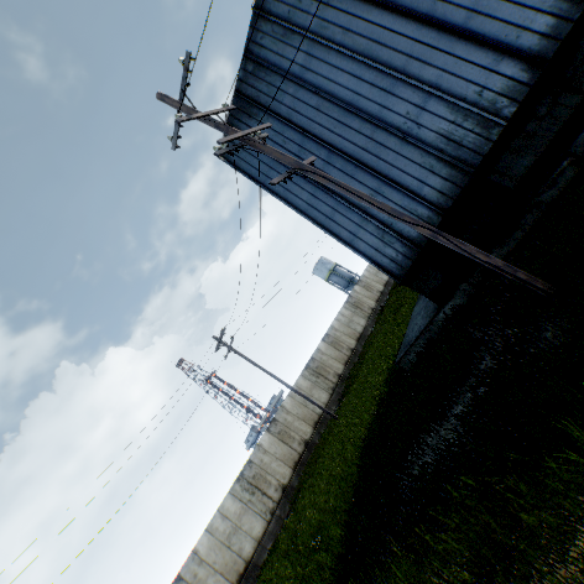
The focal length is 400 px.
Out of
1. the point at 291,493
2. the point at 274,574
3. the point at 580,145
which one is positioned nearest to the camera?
the point at 580,145

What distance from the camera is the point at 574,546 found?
438 cm

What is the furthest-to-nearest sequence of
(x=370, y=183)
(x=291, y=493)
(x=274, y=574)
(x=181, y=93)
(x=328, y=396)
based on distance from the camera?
(x=328, y=396), (x=291, y=493), (x=274, y=574), (x=370, y=183), (x=181, y=93)

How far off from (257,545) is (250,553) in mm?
616

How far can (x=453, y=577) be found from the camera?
5625 mm

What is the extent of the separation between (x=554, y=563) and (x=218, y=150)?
27.1 ft

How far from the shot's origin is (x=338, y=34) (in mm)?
12623

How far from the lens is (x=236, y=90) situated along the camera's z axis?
1566cm

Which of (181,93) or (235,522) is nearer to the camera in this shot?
(181,93)

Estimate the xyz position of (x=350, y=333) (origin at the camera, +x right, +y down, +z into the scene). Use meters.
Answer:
(5.40, 3.83, 38.46)

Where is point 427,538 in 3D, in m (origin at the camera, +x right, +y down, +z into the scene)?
(2.04, 3.78, 6.50)

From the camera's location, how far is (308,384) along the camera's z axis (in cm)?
3217

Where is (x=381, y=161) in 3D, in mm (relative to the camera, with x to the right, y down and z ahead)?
(2929, -4372, 13349)

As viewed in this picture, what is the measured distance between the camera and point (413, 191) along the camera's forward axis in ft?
43.0

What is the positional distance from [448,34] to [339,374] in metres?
27.0

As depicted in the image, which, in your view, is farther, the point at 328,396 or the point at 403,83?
the point at 328,396

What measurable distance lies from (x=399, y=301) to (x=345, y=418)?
39.1ft

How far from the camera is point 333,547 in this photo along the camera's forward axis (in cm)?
1110

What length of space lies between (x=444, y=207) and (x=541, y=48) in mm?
4453

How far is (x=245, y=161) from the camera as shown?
658 inches

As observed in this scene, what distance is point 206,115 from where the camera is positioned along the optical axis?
8.83 meters

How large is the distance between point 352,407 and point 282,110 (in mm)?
15088

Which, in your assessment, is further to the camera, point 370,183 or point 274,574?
point 274,574
